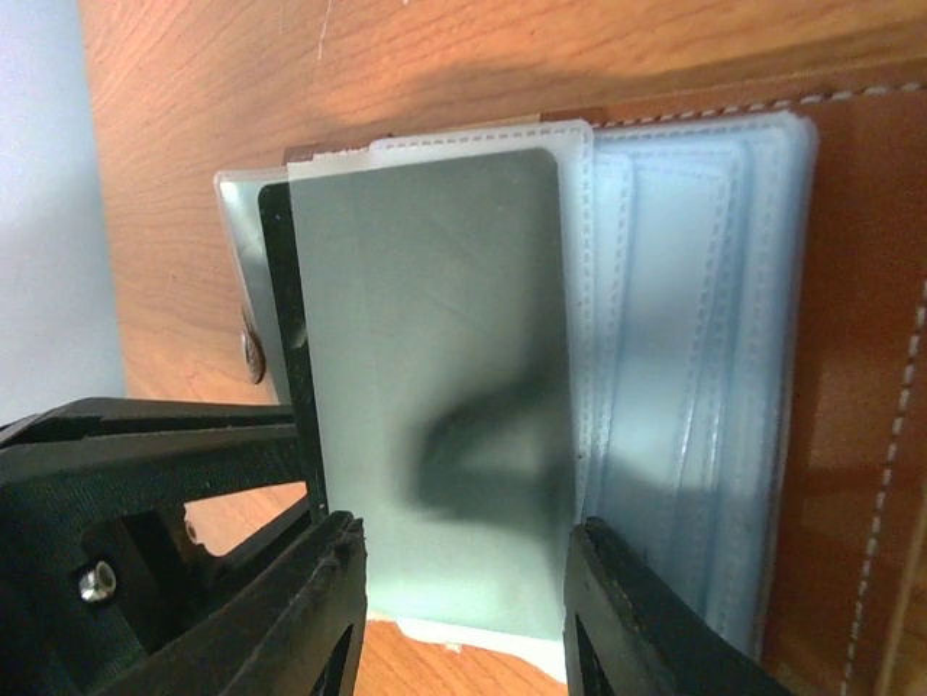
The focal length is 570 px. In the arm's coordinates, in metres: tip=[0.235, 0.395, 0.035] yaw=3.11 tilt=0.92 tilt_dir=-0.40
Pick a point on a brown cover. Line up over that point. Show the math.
Brown cover: at (855, 363)
Spot straight below the gripper: (482, 534)
Error right in the picture ≈ 0.046 m
Error up in the picture ≈ 0.034 m
Picture right, in the arm's axes = (cos(yaw), sin(yaw)) = (cos(3.11), sin(3.11)) = (-1.000, 0.032)
Picture up, in the arm's axes = (-sin(yaw), cos(yaw)) = (-0.032, -1.000)
Move = error right × picture right + error up × picture up = 0.046 × (-1.000, 0.032) + 0.034 × (-0.032, -1.000) = (-0.047, -0.033) m
Target = tip + move = (0.235, 0.395) + (-0.047, -0.033) = (0.188, 0.362) m
Length of the move = √((-0.047)² + (-0.033)²) = 0.057 m
Lined up already (within 0.02 m)? 0.057 ≥ 0.02, so no
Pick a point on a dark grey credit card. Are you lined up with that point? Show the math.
Dark grey credit card: at (435, 334)
Spot straight below the gripper: (482, 534)
Error right in the picture ≈ -0.005 m
Error up in the picture ≈ 0.035 m
Picture right, in the arm's axes = (cos(yaw), sin(yaw)) = (cos(3.11), sin(3.11)) = (-1.000, 0.032)
Picture up, in the arm's axes = (-sin(yaw), cos(yaw)) = (-0.032, -1.000)
Move = error right × picture right + error up × picture up = -0.005 × (-1.000, 0.032) + 0.035 × (-0.032, -1.000) = (0.004, -0.035) m
Target = tip + move = (0.235, 0.395) + (0.004, -0.035) = (0.239, 0.360) m
Length of the move = √(0.004² + (-0.035)²) = 0.035 m
Lined up (within 0.02 m)? 0.035 ≥ 0.02, so no
